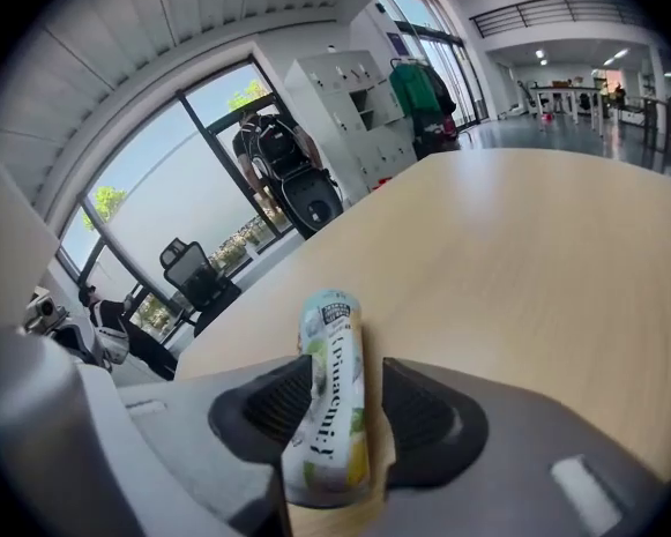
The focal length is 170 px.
What's the camera depth reading for the spot at pixel (x=255, y=136)? I'd say 89.3 centimeters.
How far apart, point to point, are the spot at pixel (x=226, y=359) and the spot at pixel (x=325, y=285)? ~20.7 centimeters
If you measured straight from the spot at pixel (x=464, y=349) to the spot at pixel (x=304, y=250) with a ruler, what would you get? Close to 34.9 centimeters.
Give me the depth of the spot at pixel (x=304, y=250). About 39.2 centimeters from the camera.
Is the spot at pixel (x=455, y=222) less than 50 centimeters out from the lens? Answer yes or no. yes
Could you estimate how far the spot at pixel (x=226, y=359) is from the camera? I'd say 24.4 centimeters.
Which is at less depth: the spot at pixel (x=464, y=349) or the spot at pixel (x=401, y=125)? That's the spot at pixel (x=464, y=349).
Camera-to-spot at pixel (x=325, y=285) range? Estimated at 25.2 centimeters.
